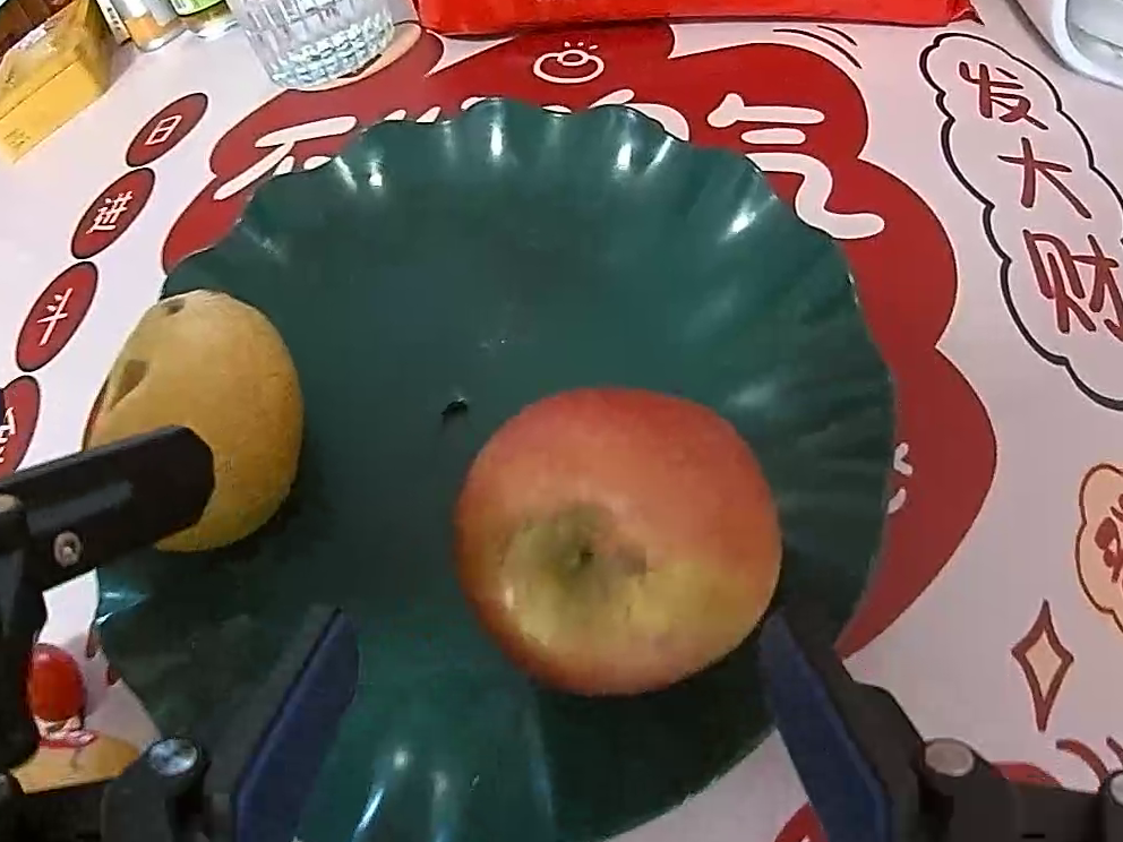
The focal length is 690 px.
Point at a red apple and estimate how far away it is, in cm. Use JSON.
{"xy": [618, 539], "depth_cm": 12.2}
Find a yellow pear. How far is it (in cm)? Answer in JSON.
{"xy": [217, 413], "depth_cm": 15.7}
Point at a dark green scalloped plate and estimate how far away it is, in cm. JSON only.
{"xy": [556, 268], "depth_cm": 21.7}
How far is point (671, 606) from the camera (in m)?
0.12
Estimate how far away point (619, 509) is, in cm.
12.3
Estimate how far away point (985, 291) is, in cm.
20.2
